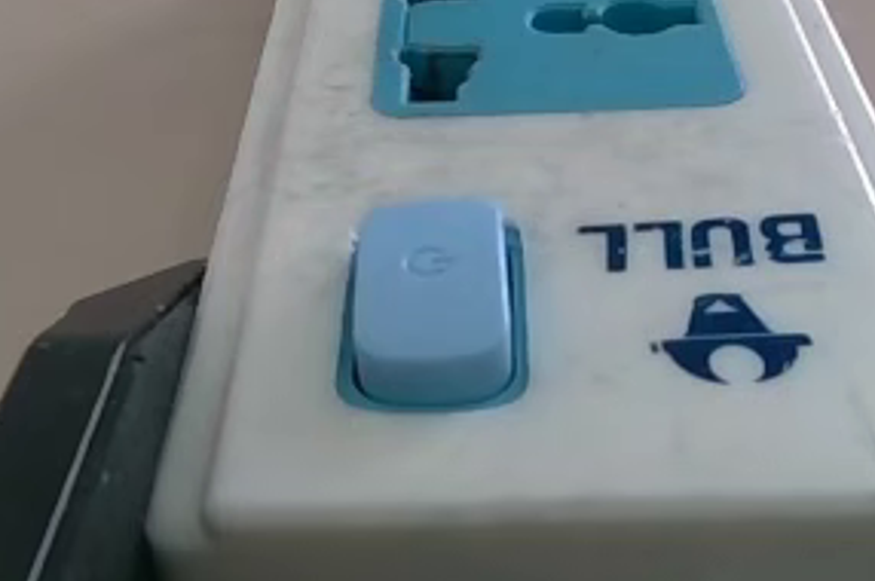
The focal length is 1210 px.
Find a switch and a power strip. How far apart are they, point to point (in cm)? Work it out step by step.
Switch: at (435, 307), depth ≈ 8.1 cm
Power strip: at (592, 420), depth ≈ 7.7 cm
Offset across the image ≈ 1.2 cm
Depth offset = 8.1 − 7.7 = 0.4 cm
Distance = √(offset across the image² + depth offset²) = √(1.2² + 0.4²) = 1.3 cm
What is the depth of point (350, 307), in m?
0.09
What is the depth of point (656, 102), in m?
0.11
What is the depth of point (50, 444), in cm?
7.0
